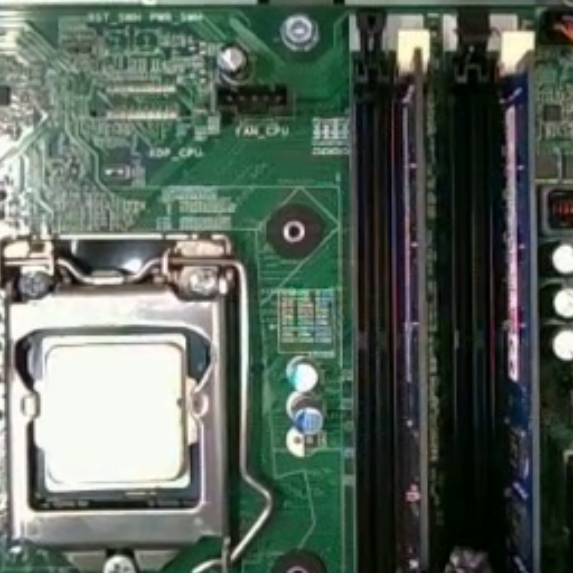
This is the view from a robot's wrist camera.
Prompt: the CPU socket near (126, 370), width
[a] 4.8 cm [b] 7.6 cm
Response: [a] 4.8 cm

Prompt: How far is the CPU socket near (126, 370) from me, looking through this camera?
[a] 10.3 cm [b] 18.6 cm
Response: [b] 18.6 cm

